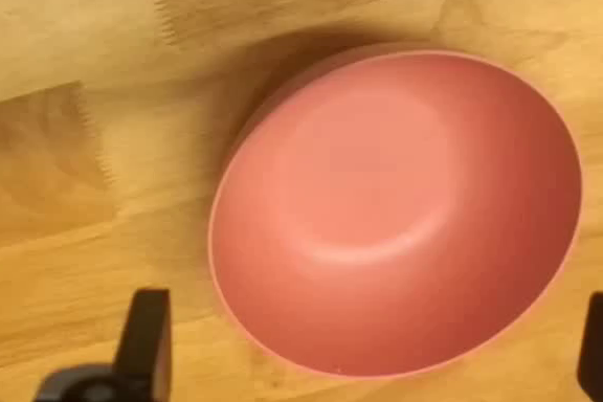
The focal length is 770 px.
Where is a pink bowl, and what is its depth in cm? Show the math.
Pixel: (399, 197)
Edge pixels: (395, 51), (395, 374)
Apparent size = 374 − 51 = 323 px
Real size ≈ 16.1 cm
Distance from the camera = focal length × real size ÷ apparent size = 770 × 16.1 ÷ 323 = 38.4 cm
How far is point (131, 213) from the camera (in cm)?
40.5
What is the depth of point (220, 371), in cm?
46.6
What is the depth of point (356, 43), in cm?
36.8
